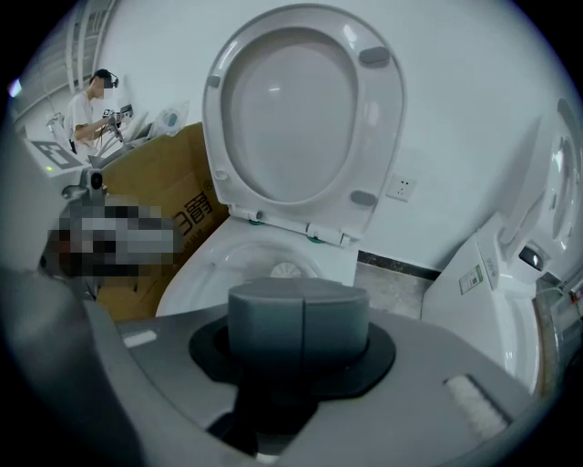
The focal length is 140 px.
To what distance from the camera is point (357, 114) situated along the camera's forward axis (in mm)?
135

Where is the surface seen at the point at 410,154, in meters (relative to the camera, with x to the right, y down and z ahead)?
(0.348, -0.228, 0.307)

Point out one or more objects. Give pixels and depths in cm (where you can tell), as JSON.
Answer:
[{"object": "person", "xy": [84, 111]}, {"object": "bowl", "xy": [219, 264], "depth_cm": 33.9}]

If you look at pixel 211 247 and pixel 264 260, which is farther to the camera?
pixel 264 260

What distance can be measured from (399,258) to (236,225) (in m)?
0.74

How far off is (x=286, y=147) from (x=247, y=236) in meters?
0.23

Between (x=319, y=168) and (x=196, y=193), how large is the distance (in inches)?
14.51

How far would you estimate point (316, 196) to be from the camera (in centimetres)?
22.7

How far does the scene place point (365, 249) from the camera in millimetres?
635

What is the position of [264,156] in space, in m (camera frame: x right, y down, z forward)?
(-0.057, -0.140, 0.239)

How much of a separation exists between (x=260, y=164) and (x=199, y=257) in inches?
10.24

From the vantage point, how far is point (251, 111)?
19.4 cm

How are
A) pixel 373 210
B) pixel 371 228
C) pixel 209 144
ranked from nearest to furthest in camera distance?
pixel 373 210, pixel 209 144, pixel 371 228

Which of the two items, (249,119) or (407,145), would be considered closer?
(249,119)

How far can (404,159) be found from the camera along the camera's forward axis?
32.5cm

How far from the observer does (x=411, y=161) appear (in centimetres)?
31.8

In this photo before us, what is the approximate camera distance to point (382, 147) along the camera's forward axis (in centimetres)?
14.6

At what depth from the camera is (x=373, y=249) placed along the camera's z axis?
2.016 ft
